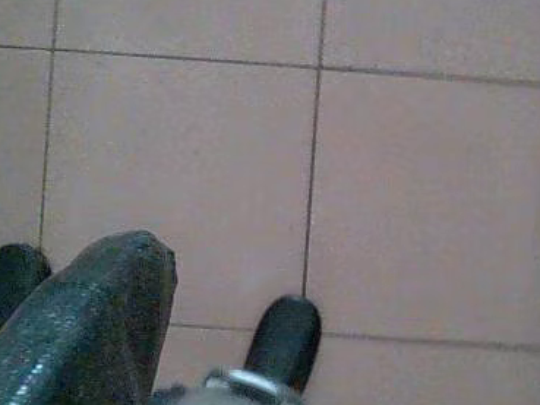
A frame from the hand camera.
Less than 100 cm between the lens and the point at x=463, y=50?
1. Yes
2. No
1
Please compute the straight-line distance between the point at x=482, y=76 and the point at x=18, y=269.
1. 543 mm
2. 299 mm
1
